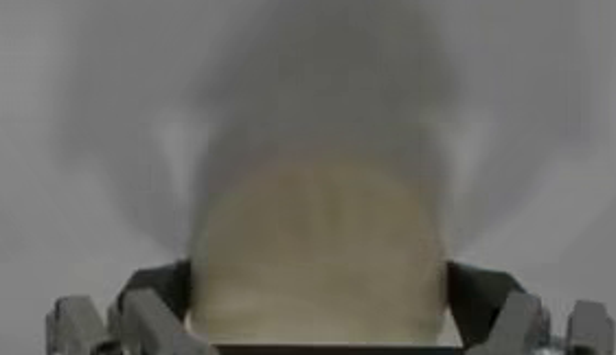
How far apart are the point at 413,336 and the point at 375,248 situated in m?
0.029

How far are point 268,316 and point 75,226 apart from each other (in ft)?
0.235

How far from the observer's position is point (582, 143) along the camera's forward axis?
0.250 meters

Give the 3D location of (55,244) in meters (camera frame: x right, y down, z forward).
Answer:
(-0.084, 0.022, 0.242)

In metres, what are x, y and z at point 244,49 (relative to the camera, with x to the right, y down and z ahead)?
(-0.021, -0.043, 0.238)

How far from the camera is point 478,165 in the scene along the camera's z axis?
249 mm

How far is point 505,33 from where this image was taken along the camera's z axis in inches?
9.55

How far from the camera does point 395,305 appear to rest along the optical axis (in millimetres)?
232

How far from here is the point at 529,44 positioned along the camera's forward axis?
244 millimetres

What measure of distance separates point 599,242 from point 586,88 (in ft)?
0.174

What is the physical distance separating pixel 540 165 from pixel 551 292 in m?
0.044

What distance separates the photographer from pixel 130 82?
237mm

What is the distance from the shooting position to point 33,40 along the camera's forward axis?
23.2cm

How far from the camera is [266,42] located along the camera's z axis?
9.38 inches

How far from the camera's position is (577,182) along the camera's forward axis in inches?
9.92

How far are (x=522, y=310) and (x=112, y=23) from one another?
152 millimetres

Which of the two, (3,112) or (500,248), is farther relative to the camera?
(500,248)

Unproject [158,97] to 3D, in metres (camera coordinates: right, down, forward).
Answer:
(-0.050, -0.027, 0.239)
